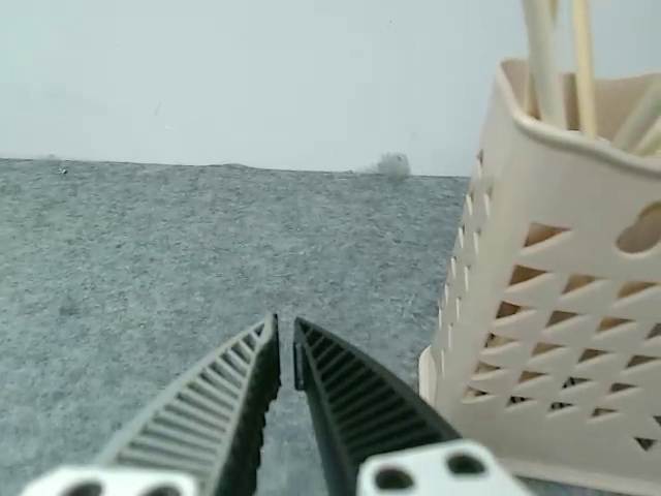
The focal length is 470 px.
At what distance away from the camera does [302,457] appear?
212 mm

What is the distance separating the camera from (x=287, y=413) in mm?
226

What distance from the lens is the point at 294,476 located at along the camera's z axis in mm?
205
